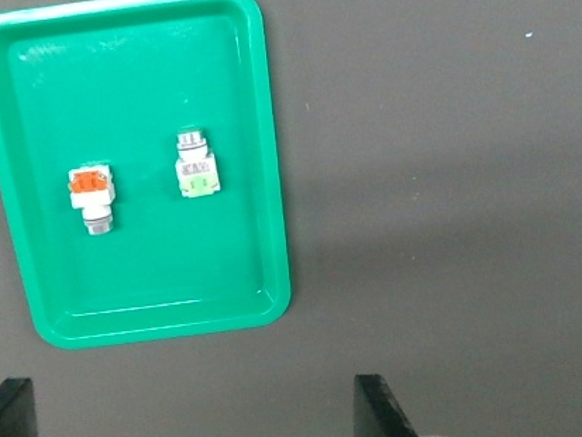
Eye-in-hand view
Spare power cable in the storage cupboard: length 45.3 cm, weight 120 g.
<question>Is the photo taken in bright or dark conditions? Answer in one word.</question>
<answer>Bright</answer>
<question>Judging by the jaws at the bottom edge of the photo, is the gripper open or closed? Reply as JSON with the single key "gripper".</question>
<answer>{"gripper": "open"}</answer>
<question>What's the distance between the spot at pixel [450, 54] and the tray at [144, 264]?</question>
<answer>367 mm.</answer>
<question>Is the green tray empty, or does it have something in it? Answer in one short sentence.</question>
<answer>The green tray has something in it.</answer>
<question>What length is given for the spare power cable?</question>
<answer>45.3 cm</answer>
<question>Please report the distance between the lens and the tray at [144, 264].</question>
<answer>556 mm.</answer>
